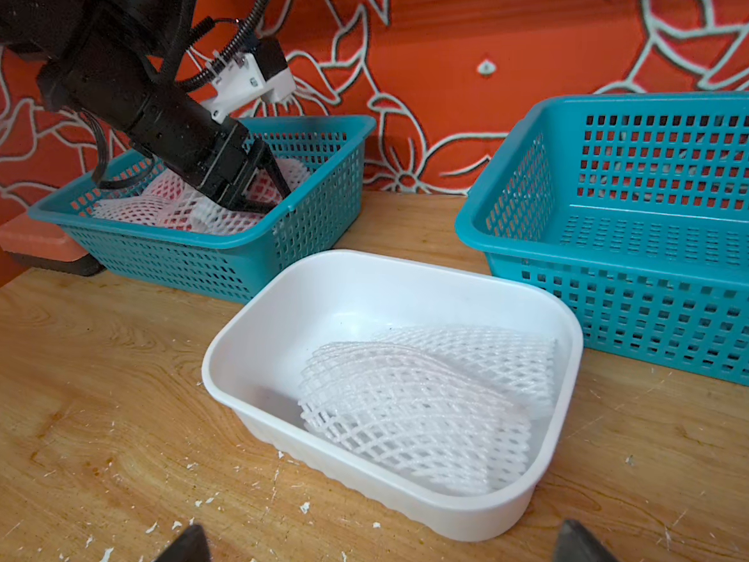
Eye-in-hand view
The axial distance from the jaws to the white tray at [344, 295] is 304 millimetres.
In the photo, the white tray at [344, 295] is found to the left of the gripper.
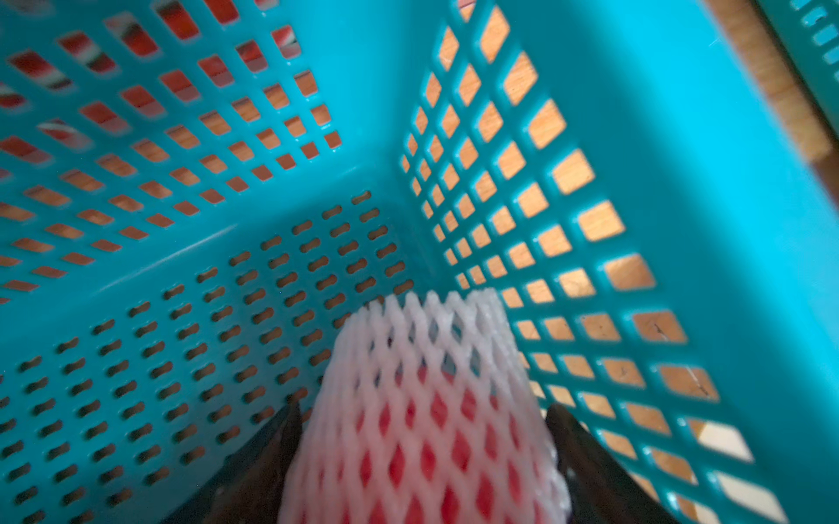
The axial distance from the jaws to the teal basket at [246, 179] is 57 millimetres.
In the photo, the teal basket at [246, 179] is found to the left of the gripper.
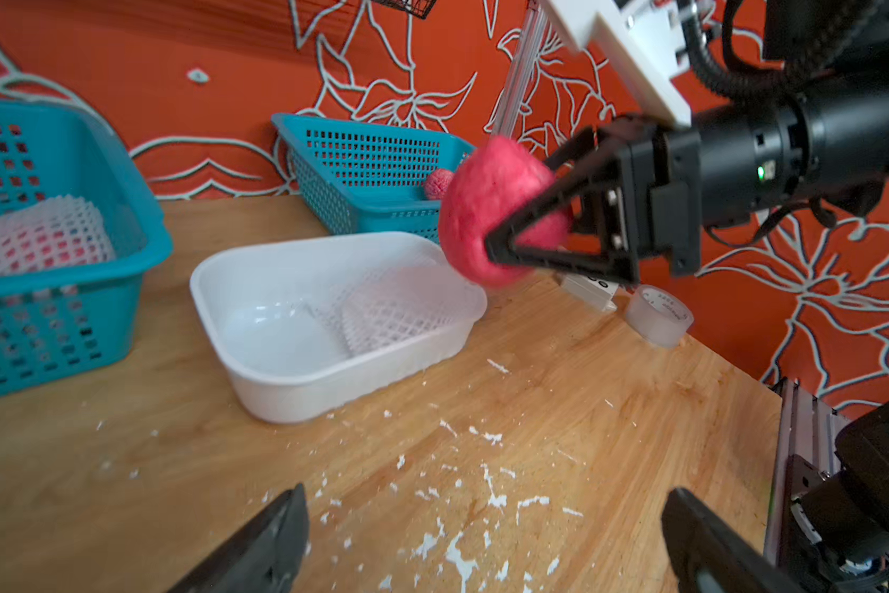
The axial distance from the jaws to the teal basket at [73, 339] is 140 millimetres.
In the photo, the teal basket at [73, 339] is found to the left of the gripper.
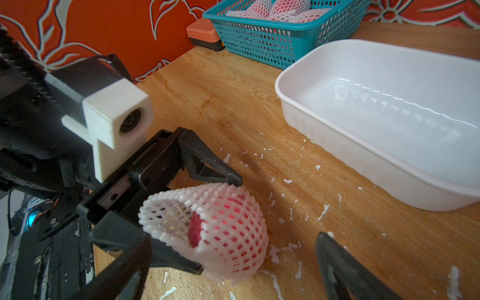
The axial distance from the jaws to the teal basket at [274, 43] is 331 millimetres.
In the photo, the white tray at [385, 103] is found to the right of the gripper.
